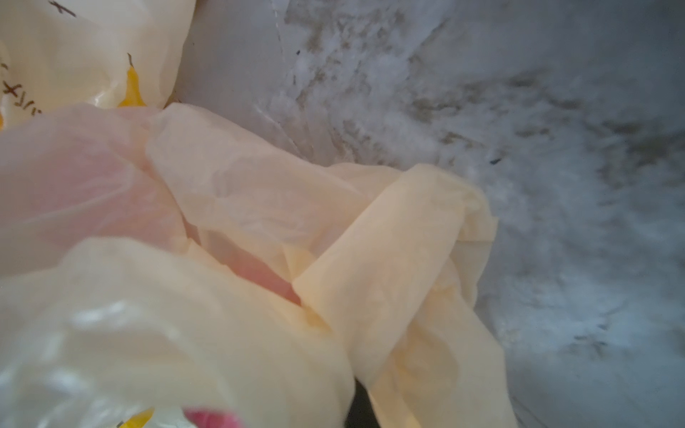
The 3D distance between pixel x=515, y=34 and pixel x=551, y=243 comes to 7.1 centimetres.
Pixel x=261, y=120 has a depth from the camera of 14.0 centimetres.
From pixel x=291, y=21 to pixel x=261, y=120 it is 4.9 centimetres.
The picture puts pixel x=515, y=34 at a depth of 8.3 centimetres.
The depth gap between pixel x=541, y=14 and the farther pixel x=210, y=93 is 7.5 centimetres.
The camera depth at pixel x=551, y=243 is 9.0 centimetres.
The z-distance from the camera to pixel x=201, y=21 is 14.7 centimetres.
The picture puts pixel x=291, y=21 at a depth of 12.0 centimetres.
